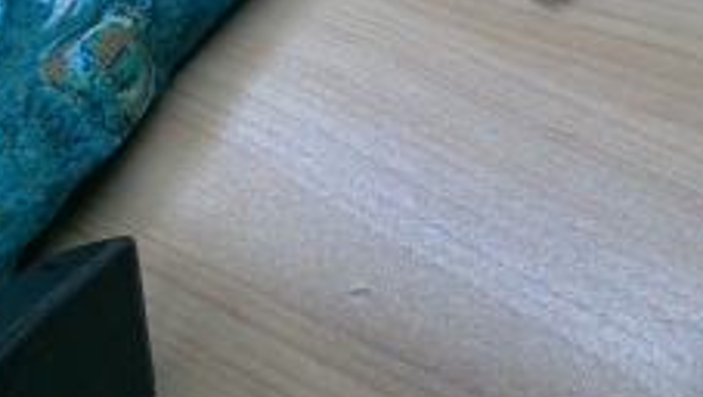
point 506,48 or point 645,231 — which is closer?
point 645,231

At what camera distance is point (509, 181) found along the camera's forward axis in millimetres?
111

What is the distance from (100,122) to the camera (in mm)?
112

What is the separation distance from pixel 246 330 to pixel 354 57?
0.05 m

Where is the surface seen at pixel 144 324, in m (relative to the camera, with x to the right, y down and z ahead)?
(-0.025, 0.015, 0.084)

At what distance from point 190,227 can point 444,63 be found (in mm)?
54

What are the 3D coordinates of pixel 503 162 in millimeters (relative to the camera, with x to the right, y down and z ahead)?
(26, -6, 112)

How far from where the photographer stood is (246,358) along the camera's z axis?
0.10 metres

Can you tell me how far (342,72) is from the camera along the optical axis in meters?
0.12

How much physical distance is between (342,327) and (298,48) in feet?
0.18

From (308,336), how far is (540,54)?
6.6cm

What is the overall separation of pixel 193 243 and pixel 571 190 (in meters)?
0.06

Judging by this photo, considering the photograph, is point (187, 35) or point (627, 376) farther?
point (187, 35)

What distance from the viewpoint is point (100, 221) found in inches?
4.49

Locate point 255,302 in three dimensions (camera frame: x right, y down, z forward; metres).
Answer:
(-0.014, 0.016, 0.104)

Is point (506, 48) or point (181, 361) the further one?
point (506, 48)

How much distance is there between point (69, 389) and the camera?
2.72 inches

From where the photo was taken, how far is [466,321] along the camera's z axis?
0.10m

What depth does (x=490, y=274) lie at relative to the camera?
103 millimetres

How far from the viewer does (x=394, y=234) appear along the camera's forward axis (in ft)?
0.35
